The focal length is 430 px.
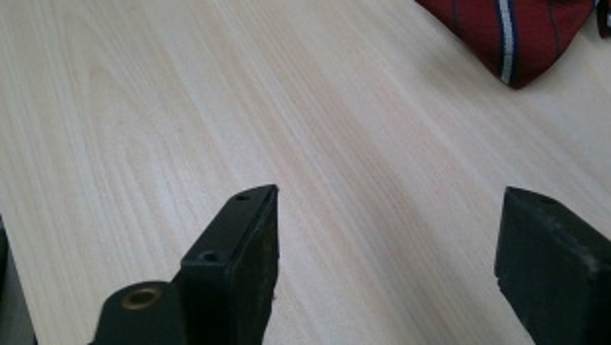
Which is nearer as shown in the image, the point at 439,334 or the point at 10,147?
the point at 439,334

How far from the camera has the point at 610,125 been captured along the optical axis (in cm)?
15.6

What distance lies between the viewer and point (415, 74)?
184 millimetres

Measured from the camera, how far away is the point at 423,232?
0.162m

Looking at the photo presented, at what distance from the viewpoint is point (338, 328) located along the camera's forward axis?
159 millimetres

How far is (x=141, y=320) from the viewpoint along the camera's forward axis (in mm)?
64

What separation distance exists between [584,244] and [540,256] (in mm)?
12

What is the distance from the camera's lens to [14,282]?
278 mm

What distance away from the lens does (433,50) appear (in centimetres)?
18.5

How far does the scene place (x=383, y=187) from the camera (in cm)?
17.1

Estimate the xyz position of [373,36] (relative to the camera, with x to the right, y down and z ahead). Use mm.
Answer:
(31, -62, 195)

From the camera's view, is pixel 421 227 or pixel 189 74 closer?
pixel 421 227

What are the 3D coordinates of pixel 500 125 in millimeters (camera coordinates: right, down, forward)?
(79, -19, 167)

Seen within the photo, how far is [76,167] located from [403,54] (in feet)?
0.530

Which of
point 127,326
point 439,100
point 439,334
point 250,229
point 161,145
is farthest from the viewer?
point 161,145

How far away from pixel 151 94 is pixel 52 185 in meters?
0.063

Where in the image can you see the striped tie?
(522, 6)

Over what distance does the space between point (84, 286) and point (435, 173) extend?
156 millimetres
